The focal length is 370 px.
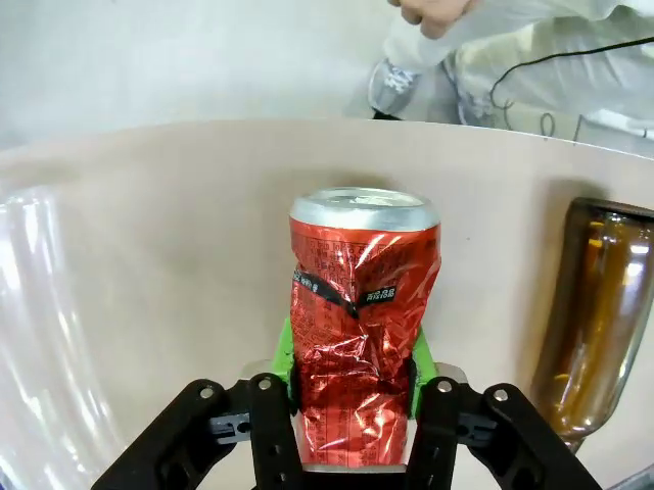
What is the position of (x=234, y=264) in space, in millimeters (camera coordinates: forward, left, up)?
(156, 40, -6)

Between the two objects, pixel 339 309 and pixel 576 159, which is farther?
pixel 576 159

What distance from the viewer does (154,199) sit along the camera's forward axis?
147 mm

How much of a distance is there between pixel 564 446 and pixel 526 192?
116mm

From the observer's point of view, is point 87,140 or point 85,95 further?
point 85,95

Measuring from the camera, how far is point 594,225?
5.18 inches

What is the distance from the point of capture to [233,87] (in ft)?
2.75

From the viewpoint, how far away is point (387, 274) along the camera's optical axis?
4.33 inches

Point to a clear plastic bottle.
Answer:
[41, 337]

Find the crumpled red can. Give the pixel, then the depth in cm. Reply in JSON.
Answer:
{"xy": [362, 316], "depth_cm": 11.3}

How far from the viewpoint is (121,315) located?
0.524 ft

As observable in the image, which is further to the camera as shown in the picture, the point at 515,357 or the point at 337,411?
the point at 515,357

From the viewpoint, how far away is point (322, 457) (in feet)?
0.40

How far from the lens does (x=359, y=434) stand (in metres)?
0.12

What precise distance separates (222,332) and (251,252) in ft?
0.14

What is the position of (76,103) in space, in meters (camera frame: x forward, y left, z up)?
(0.813, 0.703, 0.412)

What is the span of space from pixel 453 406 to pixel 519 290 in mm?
97

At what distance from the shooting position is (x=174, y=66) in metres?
0.82

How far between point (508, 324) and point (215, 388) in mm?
144
